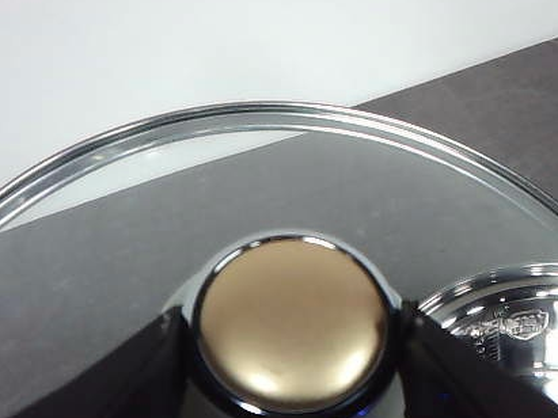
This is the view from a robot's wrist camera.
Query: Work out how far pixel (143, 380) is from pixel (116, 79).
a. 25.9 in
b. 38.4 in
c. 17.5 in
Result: a
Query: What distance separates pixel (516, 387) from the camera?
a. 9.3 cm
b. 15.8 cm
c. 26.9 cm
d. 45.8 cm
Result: a
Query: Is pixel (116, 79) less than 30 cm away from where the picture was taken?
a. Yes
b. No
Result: b
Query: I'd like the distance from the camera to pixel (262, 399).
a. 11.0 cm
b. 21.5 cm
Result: a
